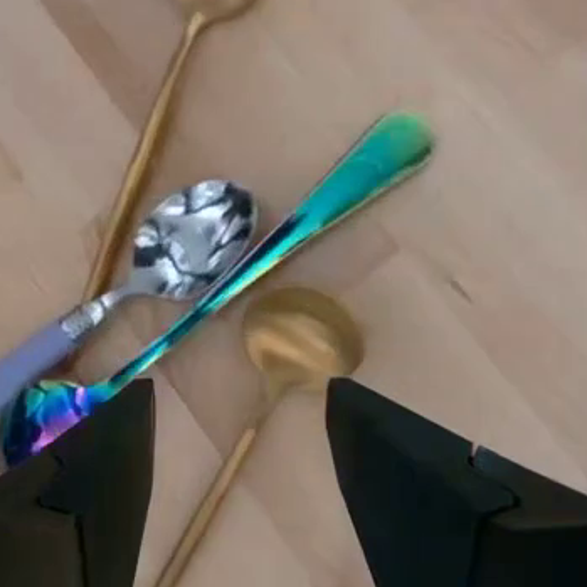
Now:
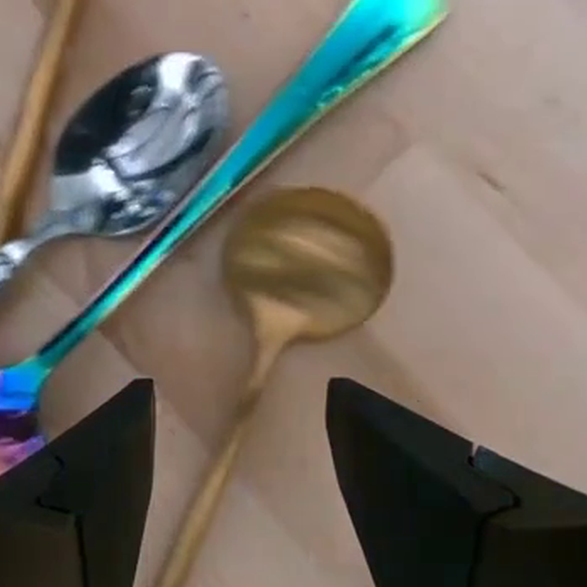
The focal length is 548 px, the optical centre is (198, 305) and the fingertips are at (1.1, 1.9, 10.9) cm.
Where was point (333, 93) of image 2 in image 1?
[338, 212]
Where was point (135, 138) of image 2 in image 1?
[189, 234]
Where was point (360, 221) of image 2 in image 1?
[336, 315]
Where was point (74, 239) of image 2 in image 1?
[146, 298]
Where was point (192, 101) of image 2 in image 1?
[229, 214]
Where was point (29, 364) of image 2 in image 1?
[107, 382]
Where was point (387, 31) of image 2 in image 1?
[385, 167]
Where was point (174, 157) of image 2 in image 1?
[216, 249]
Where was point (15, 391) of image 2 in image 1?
[95, 399]
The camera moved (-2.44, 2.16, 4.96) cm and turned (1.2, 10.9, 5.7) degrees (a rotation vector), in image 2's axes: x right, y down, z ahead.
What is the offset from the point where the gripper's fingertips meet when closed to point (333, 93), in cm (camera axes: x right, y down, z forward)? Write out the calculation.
Match in image 1: (338, 212)
Lens distortion: small
With the camera's turn undone = (338, 212) rotated by (-1.2, -10.9, -5.7) degrees = (222, 218)
Parallax in y = 218 − 93 = 125 px
Pixels from centre = 218 − 305 = -87 px
Depth = (focal length × move down − pixels from centre × move ahead) / parallax = (548 × 2.16 − (-87) × 4.96) / 125 = (1183.68 − (-431.52)) / 125 = 1615.2 / 125 = 12.9 cm
Right of the camera = (x − centre x) × depth / focal length = (333 − 198) × 12.9 / 548 = 3.2 cm
Down from the camera = (y − centre y) × depth / focal length = (93 − 305) × 12.9 / 548 = -5.0 cm
From the fingertips = (right, down, depth) − fingertips = (3.2, -5.0, 12.9) − (1.1, 1.9, 10.9) = (2.1, -6.9, 2.0) cm
Between the fingers? no
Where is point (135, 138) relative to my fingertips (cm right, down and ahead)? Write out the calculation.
Match in image 1: (189, 234)
Lens distortion: small
With the camera's turn undone = (189, 234) rotated by (-1.2, -10.9, -5.7) degrees = (77, 251)
Parallax in y = 251 − 138 = 113 px
Pixels from centre = 251 − 305 = -54 px
Depth = (focal length × move down − pixels from centre × move ahead) / parallax = (548 × 2.16 − (-54) × 4.96) / 113 = (1183.68 − (-267.84)) / 113 = 1451.52 / 113 = 12.8 cm
Right of the camera = (x − centre x) × depth / focal length = (135 − 198) × 12.8 / 548 = -1.5 cm
Down from the camera = (y − centre y) × depth / focal length = (138 − 305) × 12.8 / 548 = -3.9 cm
From the fingertips = (right, down, depth) − fingertips = (-1.5, -3.9, 12.8) − (1.1, 1.9, 10.9) = (-2.6, -5.8, 1.9) cm
Between the fingers? no
